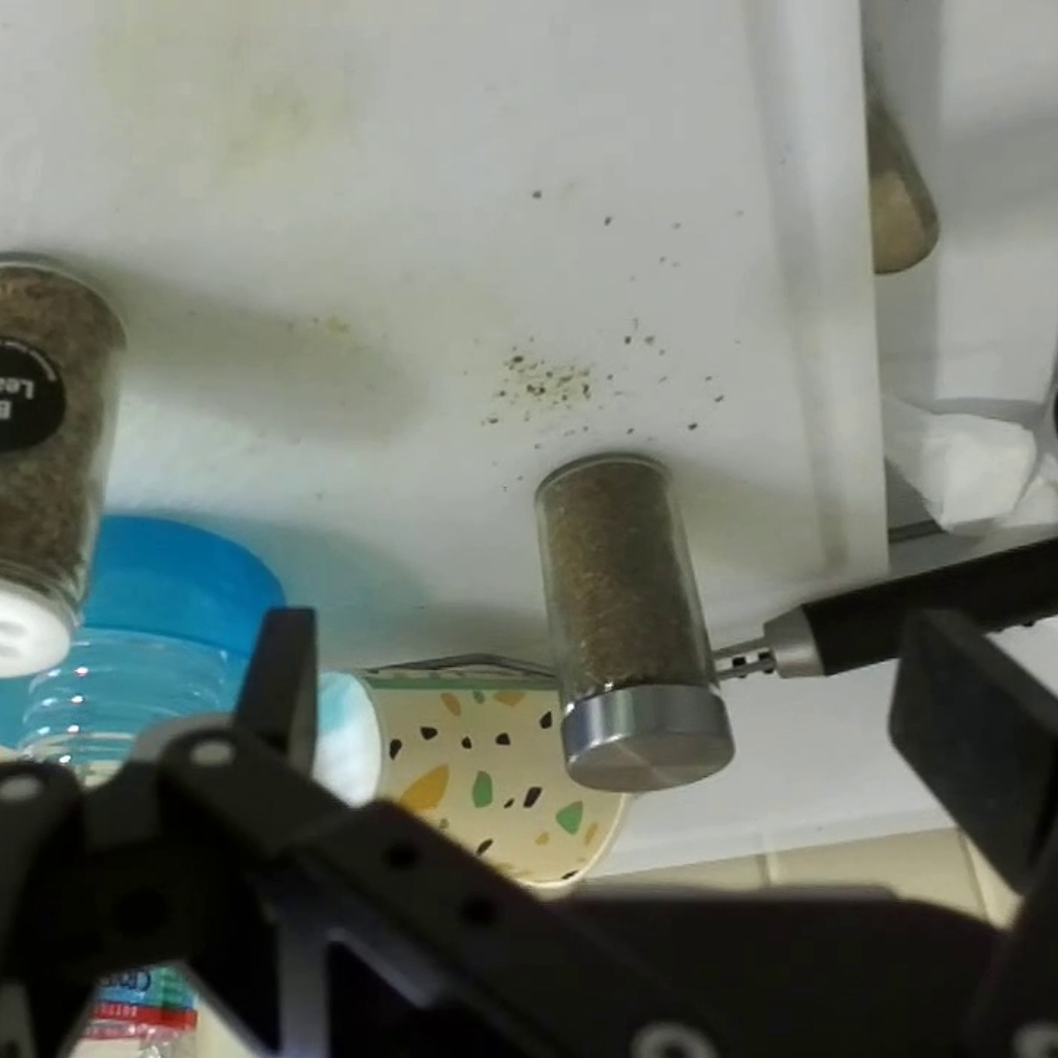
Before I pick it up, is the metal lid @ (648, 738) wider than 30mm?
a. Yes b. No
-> a.
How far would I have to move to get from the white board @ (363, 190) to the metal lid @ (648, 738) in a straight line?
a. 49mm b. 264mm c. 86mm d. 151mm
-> d.
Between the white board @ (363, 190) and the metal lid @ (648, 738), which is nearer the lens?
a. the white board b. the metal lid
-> a.
